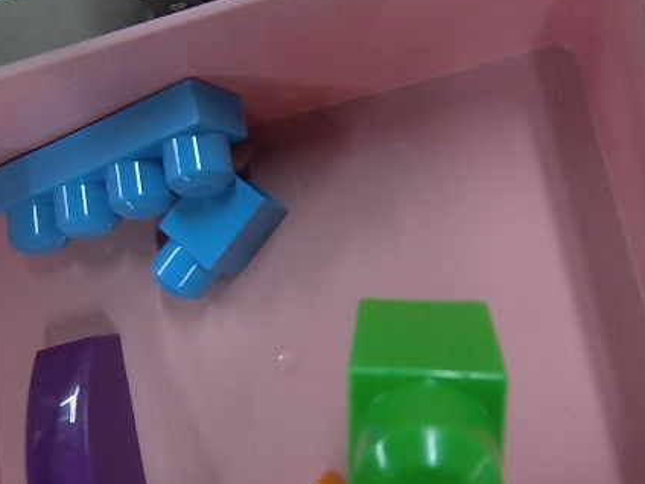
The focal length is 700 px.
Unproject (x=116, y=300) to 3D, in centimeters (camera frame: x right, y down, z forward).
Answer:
(-9.7, 2.7, 34.1)

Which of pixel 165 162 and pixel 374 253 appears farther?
pixel 374 253

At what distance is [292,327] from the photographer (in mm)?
316

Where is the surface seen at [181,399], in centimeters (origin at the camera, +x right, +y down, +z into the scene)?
(-6.3, 7.1, 32.6)

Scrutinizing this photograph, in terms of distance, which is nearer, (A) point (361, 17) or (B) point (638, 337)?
(A) point (361, 17)

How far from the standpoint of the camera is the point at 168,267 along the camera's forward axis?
0.304 m

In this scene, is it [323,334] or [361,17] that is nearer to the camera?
[361,17]

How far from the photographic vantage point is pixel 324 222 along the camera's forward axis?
1.039ft

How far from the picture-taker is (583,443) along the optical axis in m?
0.279

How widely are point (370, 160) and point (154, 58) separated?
0.105 metres

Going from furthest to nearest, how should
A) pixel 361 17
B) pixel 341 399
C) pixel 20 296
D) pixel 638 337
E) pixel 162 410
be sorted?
pixel 20 296, pixel 162 410, pixel 341 399, pixel 638 337, pixel 361 17

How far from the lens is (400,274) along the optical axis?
0.305 metres

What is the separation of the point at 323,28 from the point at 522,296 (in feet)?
0.444

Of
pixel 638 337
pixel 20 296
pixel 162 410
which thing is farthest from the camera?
pixel 20 296

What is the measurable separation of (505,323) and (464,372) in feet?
0.559

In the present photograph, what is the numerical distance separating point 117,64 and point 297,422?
165mm

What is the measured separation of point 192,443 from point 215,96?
0.154 m

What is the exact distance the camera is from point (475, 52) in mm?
292

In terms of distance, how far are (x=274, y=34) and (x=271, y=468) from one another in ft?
0.599

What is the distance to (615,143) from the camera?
26.7cm

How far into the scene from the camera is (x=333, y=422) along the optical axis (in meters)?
0.306

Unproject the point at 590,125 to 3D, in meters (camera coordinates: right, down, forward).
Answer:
(0.112, -0.049, 0.287)

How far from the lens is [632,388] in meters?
0.275
